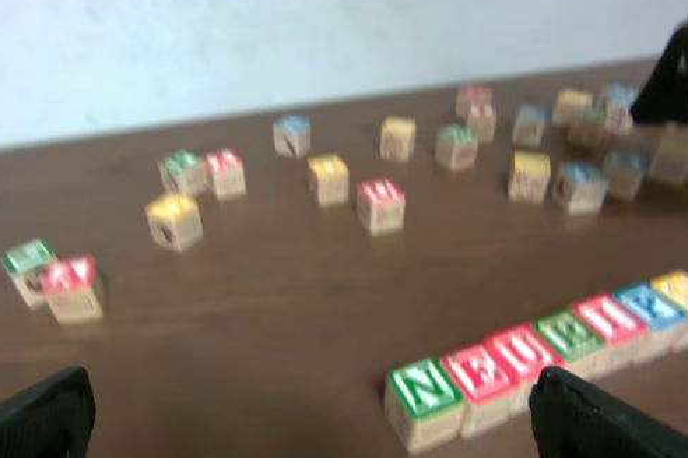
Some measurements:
which closer to hand, the pineapple-marked cube at pixel (172, 211) or the green-R wooden cube at pixel (561, 328)	the green-R wooden cube
